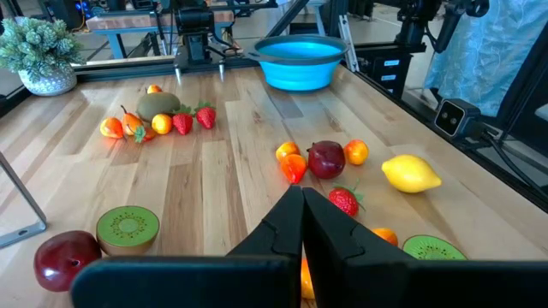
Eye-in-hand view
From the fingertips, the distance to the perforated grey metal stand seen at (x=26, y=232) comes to 13.2 inches.
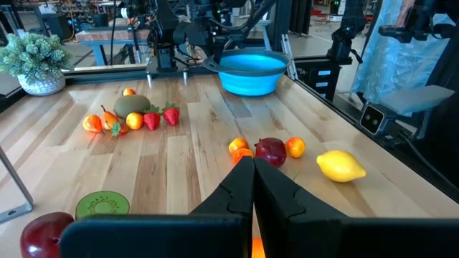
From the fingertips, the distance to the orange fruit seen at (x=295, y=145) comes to 10.9 inches.
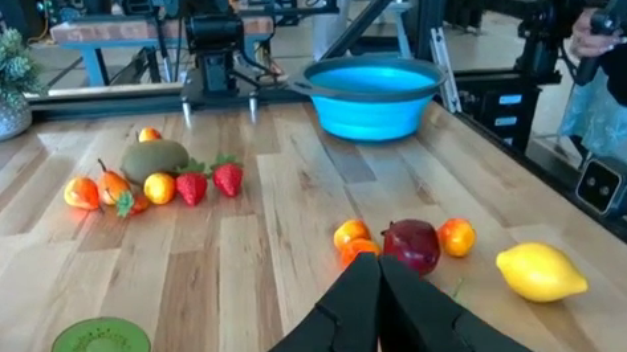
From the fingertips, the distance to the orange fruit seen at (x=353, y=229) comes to 10.3 inches.
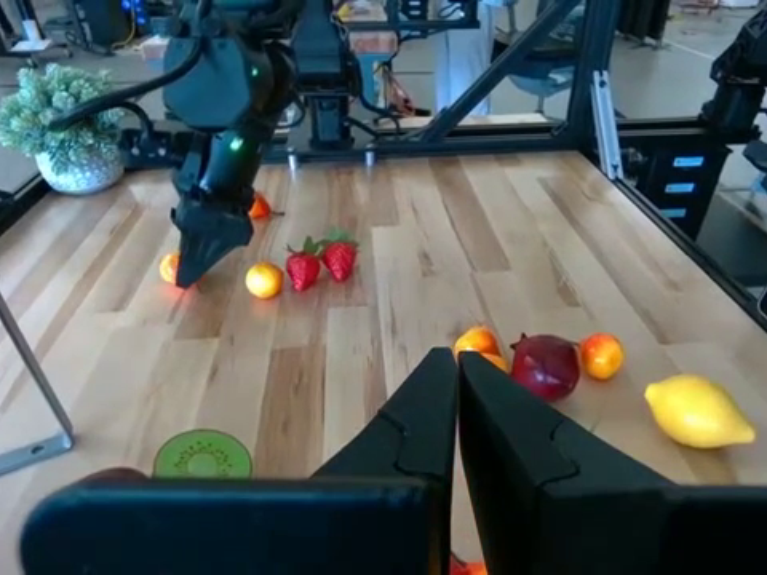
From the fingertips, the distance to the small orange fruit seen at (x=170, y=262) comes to 17.1 inches.
